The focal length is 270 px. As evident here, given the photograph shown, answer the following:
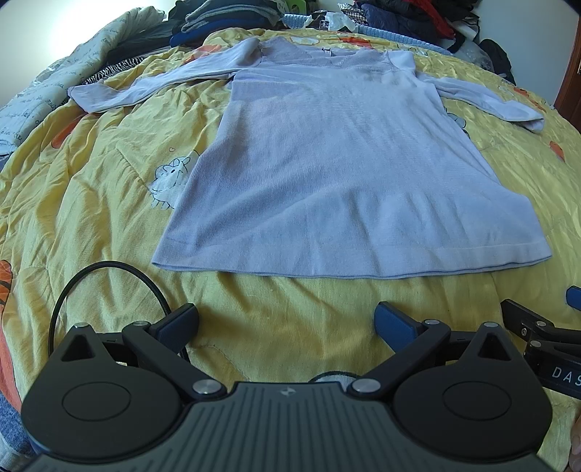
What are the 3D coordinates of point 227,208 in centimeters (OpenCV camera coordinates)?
(-4.0, -2.2, 17.7)

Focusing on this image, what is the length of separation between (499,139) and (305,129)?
286mm

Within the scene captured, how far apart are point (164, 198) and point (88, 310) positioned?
100 mm

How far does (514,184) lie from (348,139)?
0.662ft

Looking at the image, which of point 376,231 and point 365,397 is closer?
point 365,397

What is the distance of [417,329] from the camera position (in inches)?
3.82

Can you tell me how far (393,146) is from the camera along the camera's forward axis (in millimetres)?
231

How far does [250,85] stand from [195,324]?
0.288m

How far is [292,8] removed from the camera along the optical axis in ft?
5.433

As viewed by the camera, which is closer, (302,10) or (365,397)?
(365,397)

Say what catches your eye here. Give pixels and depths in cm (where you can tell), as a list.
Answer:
- yellow bedspread (91, 203): 18.1 cm
- black cable (109, 264)
- grey patterned quilt (47, 87)

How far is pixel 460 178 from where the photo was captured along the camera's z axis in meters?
0.209

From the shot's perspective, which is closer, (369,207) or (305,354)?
(305,354)

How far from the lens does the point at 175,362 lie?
70 mm

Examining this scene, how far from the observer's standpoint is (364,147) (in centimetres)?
22.7

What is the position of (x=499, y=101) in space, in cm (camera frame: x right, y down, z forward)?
(40.4, -26.6, 34.4)

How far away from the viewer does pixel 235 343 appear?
13.4 cm

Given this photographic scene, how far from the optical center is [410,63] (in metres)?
0.384
